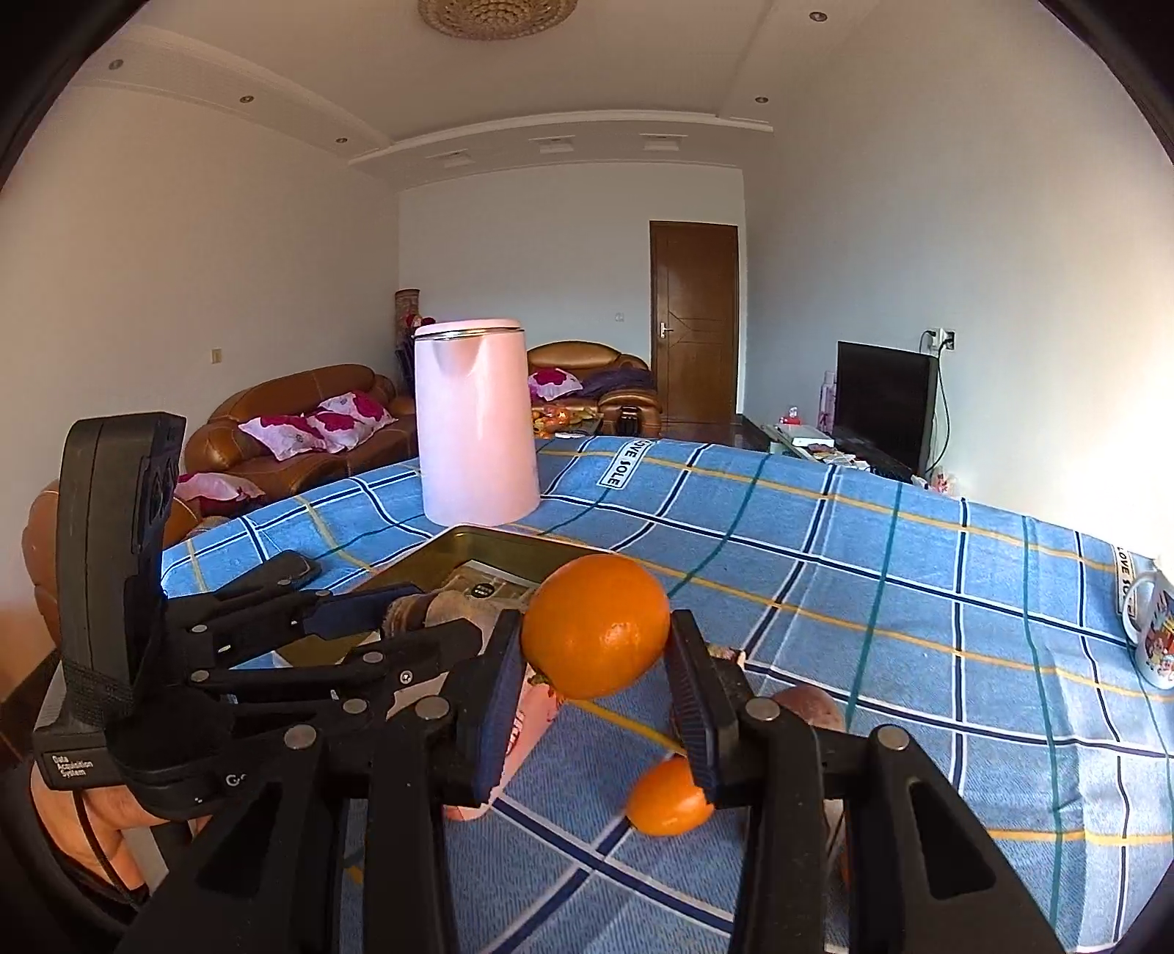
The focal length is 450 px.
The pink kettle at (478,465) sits 452 millimetres from the camera.
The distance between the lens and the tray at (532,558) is 349 millimetres.
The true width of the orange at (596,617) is 36 millimetres.
